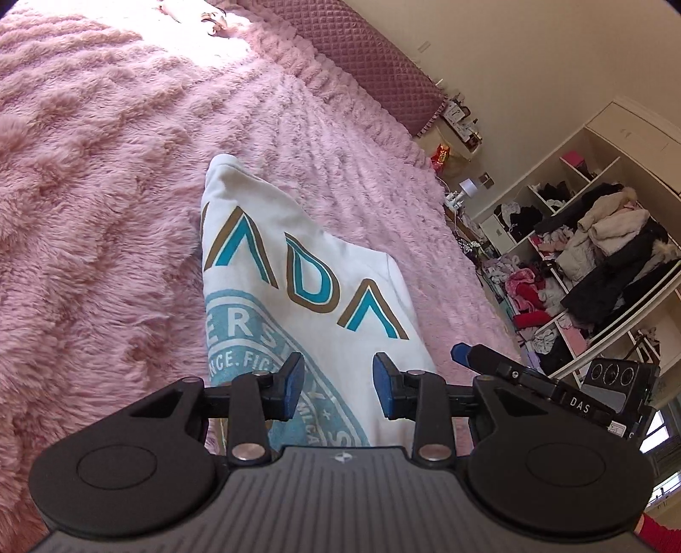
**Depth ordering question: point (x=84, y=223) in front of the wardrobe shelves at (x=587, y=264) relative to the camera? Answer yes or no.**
yes

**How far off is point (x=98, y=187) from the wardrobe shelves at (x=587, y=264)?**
The distance is about 2533 mm.

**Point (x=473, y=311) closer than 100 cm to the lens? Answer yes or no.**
yes

